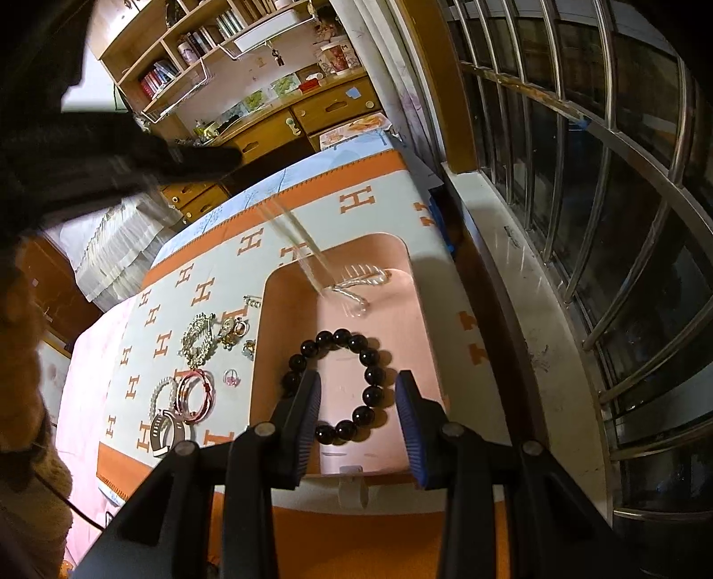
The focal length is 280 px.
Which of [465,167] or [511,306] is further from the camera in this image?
[465,167]

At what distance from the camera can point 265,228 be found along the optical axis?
387mm

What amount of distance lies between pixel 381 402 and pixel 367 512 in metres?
0.081

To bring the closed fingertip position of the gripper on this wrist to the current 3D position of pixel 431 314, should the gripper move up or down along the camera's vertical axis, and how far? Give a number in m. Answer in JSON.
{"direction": "up", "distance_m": 0.030}

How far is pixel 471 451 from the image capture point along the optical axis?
65 millimetres

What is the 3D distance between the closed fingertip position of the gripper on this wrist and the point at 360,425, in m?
0.064

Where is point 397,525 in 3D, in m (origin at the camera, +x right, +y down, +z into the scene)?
(0.026, 0.142, 0.134)

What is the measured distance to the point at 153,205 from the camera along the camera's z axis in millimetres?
1126

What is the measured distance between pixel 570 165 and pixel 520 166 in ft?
0.814

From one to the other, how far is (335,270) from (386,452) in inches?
6.30

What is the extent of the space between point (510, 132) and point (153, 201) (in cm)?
164.3

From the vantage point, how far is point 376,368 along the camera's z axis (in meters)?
0.189

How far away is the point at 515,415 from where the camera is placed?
0.539m

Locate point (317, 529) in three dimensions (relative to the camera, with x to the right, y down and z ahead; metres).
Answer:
(-0.030, 0.162, 0.147)

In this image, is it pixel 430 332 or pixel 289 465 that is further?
pixel 430 332

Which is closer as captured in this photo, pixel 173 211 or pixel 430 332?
pixel 430 332

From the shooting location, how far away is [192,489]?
50mm

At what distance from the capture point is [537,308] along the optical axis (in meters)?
0.509

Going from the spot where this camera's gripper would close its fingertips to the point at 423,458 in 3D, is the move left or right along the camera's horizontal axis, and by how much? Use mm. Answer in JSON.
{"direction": "right", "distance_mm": 18}

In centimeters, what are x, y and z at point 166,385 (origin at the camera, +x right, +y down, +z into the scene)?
(-26.1, 10.7, 29.3)

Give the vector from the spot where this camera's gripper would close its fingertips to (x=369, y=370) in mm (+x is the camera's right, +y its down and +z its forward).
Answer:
(7, 9, 60)

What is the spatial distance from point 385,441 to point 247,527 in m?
0.142

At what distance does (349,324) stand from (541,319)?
0.480m

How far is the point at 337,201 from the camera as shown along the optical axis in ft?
1.148

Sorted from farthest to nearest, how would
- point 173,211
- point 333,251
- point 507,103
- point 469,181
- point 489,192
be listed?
1. point 173,211
2. point 469,181
3. point 489,192
4. point 507,103
5. point 333,251

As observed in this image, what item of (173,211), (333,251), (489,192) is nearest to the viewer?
(333,251)

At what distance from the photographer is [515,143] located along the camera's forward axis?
483 mm
